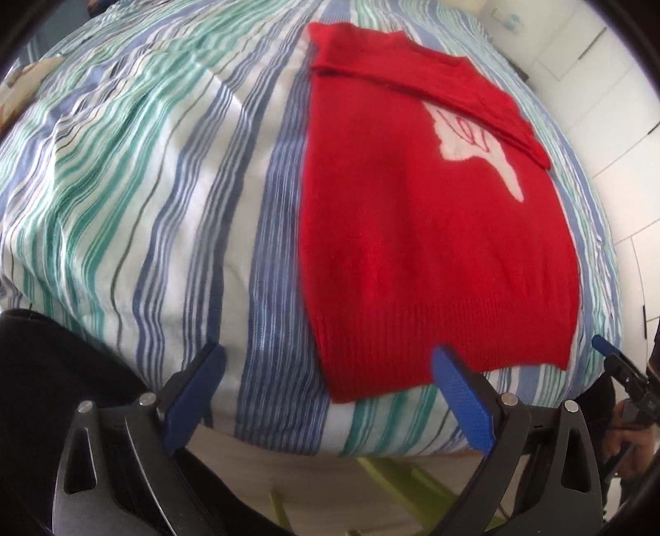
1. I need to know which is nearer the camera, the striped bedcover seen at (165, 186) or the small red sweater seen at (433, 231).
Options: the striped bedcover | the small red sweater
the striped bedcover
2. When you look at this picture and think about how far things are from the camera, which would you say is nearer, the point at (477, 223) or the point at (260, 389)?
Options: the point at (260, 389) | the point at (477, 223)
the point at (260, 389)
3. What's the range from the camera to the point at (179, 237)?
Options: 18.3 cm | 28.8 cm | 11.7 cm
11.7 cm
